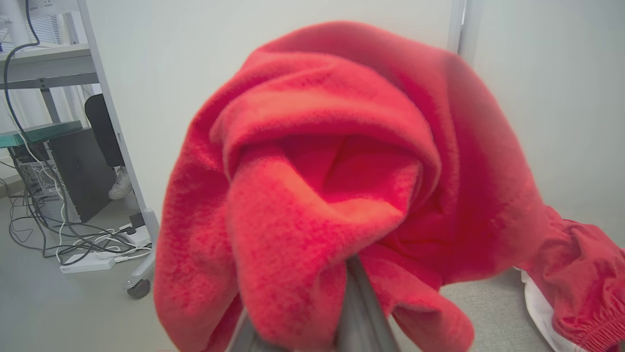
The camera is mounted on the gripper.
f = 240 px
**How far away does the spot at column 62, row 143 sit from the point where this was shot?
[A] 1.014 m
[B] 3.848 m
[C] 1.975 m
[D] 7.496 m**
A

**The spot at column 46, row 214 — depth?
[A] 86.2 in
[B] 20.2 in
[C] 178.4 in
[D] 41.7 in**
D

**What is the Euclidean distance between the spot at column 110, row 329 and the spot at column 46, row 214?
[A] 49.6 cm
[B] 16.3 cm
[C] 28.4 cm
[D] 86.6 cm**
D

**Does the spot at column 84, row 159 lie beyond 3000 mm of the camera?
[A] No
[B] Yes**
A

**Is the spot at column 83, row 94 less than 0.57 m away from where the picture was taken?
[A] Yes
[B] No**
B

